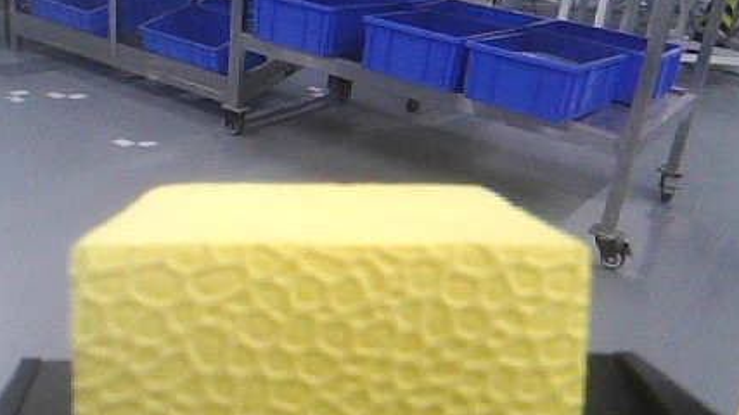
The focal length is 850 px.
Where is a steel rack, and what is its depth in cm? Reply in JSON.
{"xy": [651, 54], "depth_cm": 214.8}
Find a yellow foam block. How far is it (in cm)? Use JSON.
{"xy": [329, 367], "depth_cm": 8.4}
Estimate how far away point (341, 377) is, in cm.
8.5
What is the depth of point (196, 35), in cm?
322.8
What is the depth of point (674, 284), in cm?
227.9
